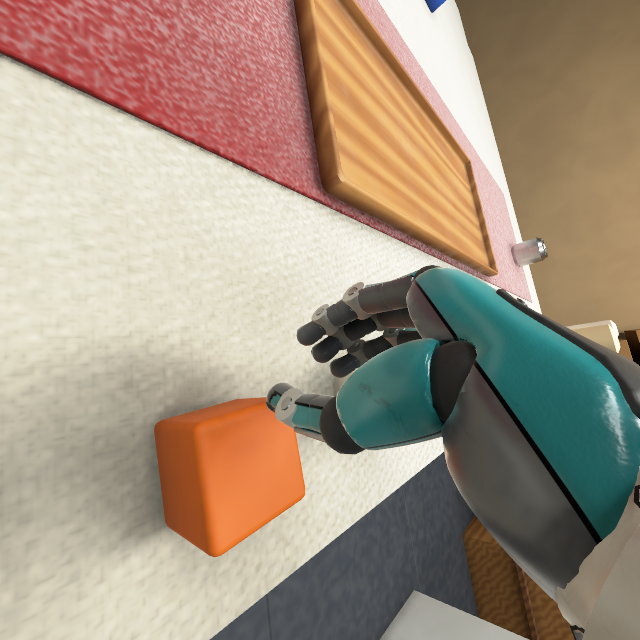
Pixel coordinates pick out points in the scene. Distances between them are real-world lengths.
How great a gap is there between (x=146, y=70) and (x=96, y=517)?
24.2 centimetres

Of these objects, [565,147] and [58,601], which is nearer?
[58,601]

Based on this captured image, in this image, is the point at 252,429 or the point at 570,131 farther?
the point at 570,131

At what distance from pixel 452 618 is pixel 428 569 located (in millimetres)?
323

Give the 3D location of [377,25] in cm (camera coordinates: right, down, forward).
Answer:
(10.3, -52.9, 52.5)

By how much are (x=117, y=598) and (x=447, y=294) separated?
0.576 ft

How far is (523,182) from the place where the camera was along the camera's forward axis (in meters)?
2.470

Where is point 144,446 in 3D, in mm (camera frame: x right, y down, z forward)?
(-84, 61, 140)

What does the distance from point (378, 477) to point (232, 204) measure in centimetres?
25.7

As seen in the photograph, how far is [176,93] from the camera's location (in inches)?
7.48

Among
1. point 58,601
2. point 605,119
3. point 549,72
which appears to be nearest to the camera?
point 58,601

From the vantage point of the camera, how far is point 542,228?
2373 millimetres

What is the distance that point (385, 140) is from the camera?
1.356ft

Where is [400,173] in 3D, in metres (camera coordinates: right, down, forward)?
(0.118, -0.215, 0.428)

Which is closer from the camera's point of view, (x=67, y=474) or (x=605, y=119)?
(x=67, y=474)

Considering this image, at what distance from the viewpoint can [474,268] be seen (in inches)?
24.79

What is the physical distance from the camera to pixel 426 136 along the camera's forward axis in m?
0.573

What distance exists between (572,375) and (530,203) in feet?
10.173

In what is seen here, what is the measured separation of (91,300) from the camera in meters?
0.137

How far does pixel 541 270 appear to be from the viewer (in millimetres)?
2369

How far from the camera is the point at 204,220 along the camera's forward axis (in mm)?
190

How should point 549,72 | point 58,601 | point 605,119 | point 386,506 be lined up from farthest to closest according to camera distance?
point 549,72 → point 605,119 → point 386,506 → point 58,601

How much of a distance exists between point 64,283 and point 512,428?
17.1 centimetres
